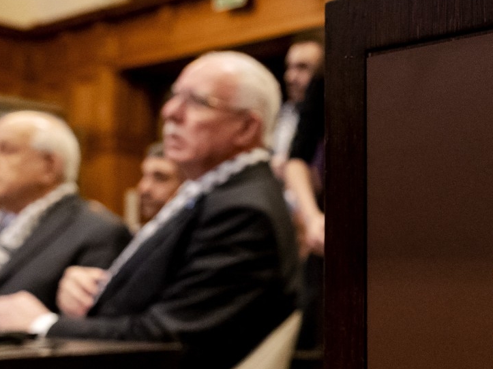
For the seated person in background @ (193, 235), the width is 0.4 metres.
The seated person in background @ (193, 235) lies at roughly 2.8 metres from the camera.
